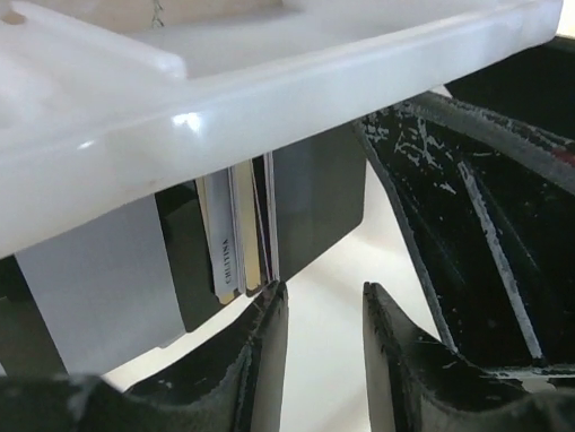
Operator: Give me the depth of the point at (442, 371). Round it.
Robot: 8 centimetres.
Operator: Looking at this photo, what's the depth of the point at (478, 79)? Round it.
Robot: 15 centimetres.
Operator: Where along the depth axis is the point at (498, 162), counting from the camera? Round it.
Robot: 10 centimetres.
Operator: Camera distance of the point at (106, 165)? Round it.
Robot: 7 centimetres.
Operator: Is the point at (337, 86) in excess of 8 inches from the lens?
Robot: Nope.
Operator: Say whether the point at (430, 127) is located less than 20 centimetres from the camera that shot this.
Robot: Yep.
